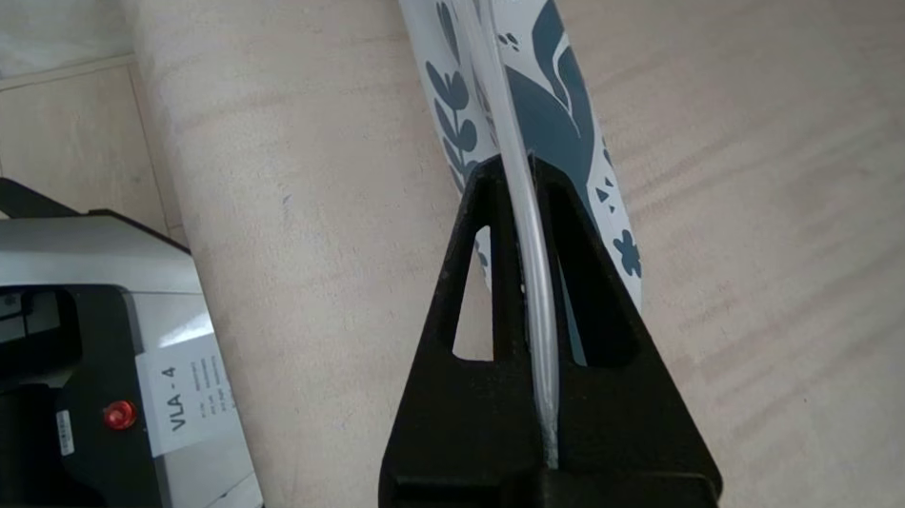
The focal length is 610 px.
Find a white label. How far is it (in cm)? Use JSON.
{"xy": [183, 381], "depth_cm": 63.6}
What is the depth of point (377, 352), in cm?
16.4
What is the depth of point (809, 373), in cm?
18.0
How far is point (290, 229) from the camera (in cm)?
17.8
